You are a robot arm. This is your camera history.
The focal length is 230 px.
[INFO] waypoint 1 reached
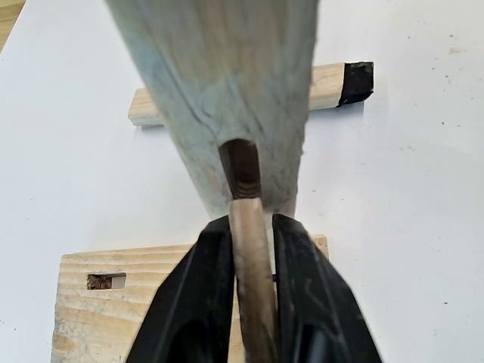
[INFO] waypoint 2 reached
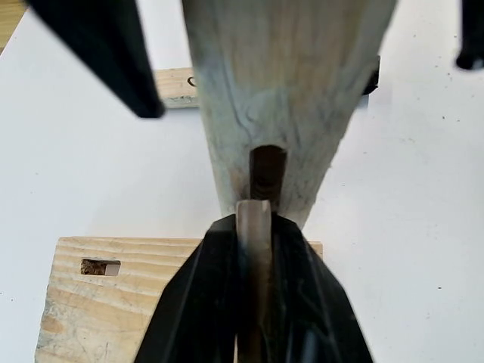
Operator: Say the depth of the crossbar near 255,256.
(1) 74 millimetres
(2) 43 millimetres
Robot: (1) 74 millimetres
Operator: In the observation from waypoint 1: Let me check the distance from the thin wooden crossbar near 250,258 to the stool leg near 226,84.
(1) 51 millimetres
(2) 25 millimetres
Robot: (1) 51 millimetres
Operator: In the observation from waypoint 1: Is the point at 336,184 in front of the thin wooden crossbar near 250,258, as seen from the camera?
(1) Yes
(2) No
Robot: (2) No
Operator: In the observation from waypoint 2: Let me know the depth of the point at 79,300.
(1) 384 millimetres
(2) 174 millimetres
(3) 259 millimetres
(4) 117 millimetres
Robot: (2) 174 millimetres
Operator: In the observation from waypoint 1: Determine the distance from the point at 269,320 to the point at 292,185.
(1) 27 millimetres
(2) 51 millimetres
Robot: (2) 51 millimetres
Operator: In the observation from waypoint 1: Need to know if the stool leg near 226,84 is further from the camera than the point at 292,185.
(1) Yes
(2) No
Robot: (2) No
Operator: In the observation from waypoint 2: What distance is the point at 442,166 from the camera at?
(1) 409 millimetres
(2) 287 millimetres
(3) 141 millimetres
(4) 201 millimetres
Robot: (4) 201 millimetres
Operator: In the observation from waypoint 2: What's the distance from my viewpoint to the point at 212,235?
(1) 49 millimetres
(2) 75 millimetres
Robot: (2) 75 millimetres
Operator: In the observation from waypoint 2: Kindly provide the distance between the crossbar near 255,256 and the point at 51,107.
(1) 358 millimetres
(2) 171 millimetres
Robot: (1) 358 millimetres
